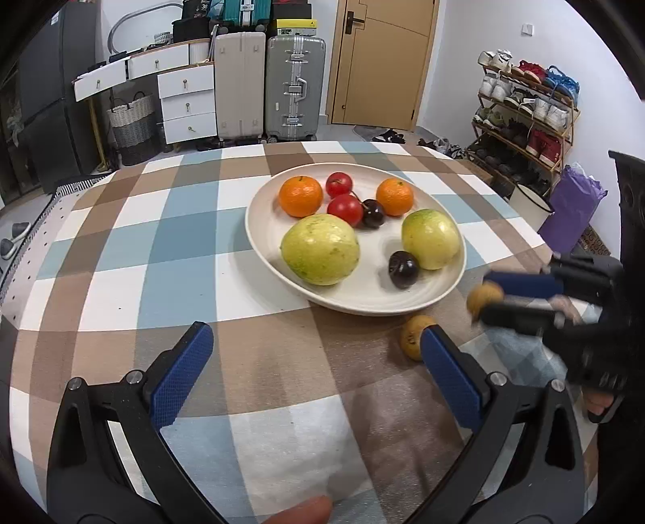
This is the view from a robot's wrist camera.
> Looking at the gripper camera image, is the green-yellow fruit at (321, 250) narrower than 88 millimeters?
yep
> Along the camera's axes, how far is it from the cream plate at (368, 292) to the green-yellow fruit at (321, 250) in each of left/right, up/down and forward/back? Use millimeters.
left by 46 millimeters, up by 40 millimeters and back by 41 millimeters
